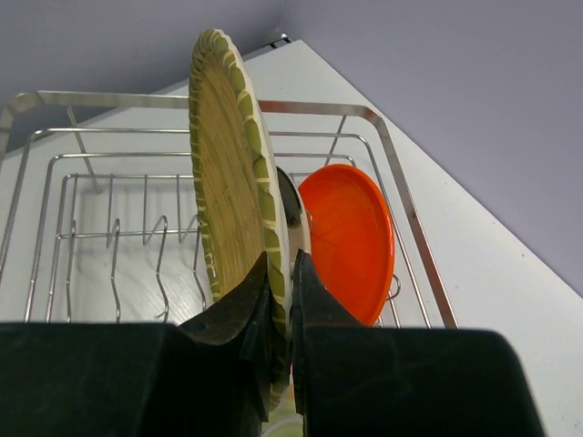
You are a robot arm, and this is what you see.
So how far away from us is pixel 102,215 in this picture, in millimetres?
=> 347 mm
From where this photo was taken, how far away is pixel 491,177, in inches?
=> 17.6 in
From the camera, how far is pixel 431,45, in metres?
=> 0.413 m
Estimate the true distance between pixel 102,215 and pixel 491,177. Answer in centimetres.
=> 44.6 cm
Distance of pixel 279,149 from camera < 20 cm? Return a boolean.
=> false
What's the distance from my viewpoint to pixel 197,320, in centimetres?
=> 7.9 cm
